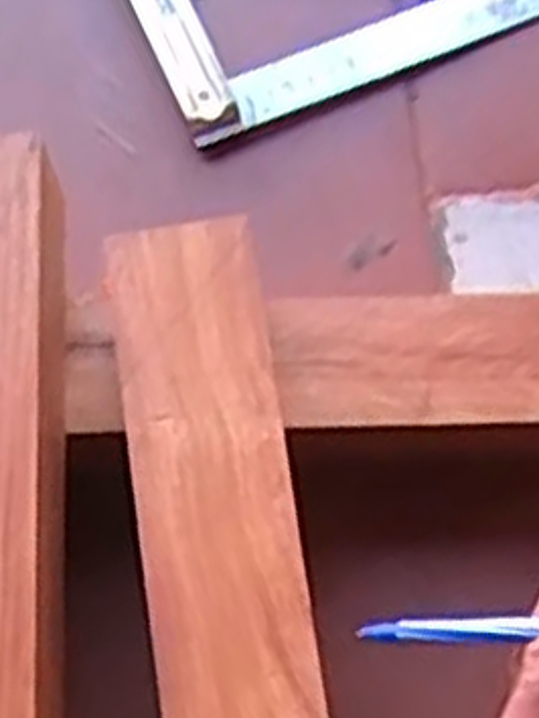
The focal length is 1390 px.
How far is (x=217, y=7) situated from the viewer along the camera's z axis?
26.22 inches

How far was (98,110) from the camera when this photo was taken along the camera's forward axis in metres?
0.643

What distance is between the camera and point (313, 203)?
0.633m

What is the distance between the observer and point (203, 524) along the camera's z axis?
47.6 centimetres

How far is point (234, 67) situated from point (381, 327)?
162 mm

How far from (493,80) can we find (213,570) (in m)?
0.299

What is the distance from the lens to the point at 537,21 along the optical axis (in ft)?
2.195

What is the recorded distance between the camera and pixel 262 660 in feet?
1.507

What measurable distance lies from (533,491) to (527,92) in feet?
0.631

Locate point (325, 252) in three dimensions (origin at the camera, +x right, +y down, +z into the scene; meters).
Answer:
(0.025, -0.046, 0.624)

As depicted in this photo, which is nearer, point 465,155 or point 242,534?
point 242,534

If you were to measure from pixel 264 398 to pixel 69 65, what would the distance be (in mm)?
234

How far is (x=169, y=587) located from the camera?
1.550 ft

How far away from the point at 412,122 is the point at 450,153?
2.3 cm

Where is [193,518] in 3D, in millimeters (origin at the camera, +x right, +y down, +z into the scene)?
(-26, 55, 477)

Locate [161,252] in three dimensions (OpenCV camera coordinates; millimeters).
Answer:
(-39, -37, 508)

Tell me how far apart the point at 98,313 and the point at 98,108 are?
0.409 ft

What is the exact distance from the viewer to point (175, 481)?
481 millimetres

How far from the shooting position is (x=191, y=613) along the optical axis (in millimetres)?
469
